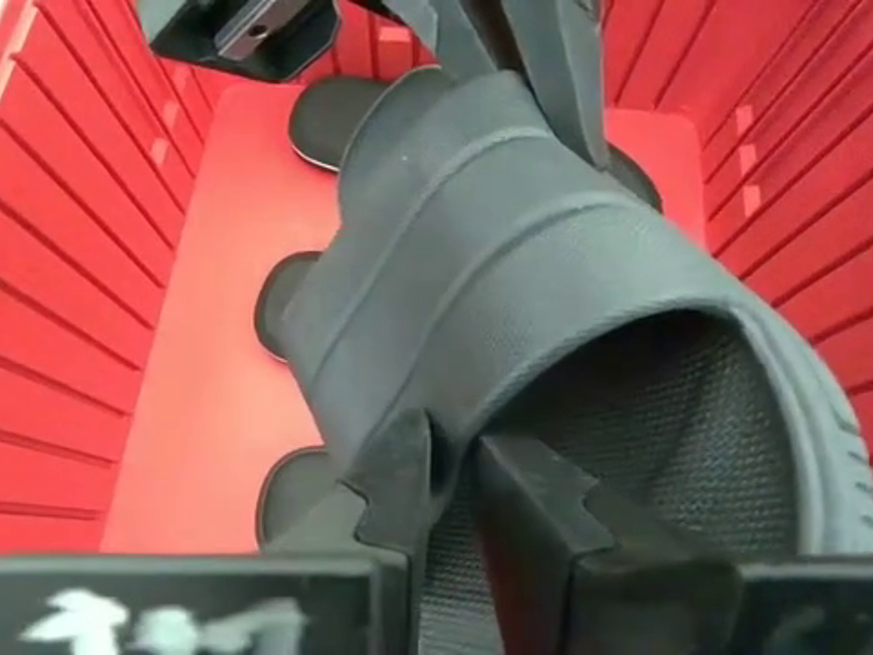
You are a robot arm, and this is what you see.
How much should the claw move across and up or down to aim at the black wide-strap slide at (511, 308) (centimeters)? right by 1.0 cm / up by 2.4 cm
How far is the bin at (55, 406) from my fingertips (centimeters)? 28.5 cm
